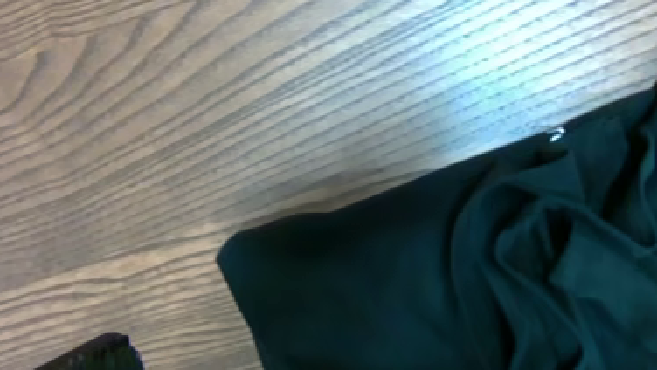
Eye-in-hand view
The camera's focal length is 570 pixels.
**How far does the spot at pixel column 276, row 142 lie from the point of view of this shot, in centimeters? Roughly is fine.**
32 centimeters

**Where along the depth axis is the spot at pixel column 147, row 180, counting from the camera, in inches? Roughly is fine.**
13 inches

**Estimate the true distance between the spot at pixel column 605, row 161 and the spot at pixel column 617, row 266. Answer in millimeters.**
58 millimeters

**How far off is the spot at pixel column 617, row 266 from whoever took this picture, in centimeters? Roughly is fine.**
24 centimeters

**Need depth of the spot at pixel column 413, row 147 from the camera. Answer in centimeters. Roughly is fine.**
31 centimeters

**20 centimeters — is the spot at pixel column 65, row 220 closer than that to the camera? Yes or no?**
no

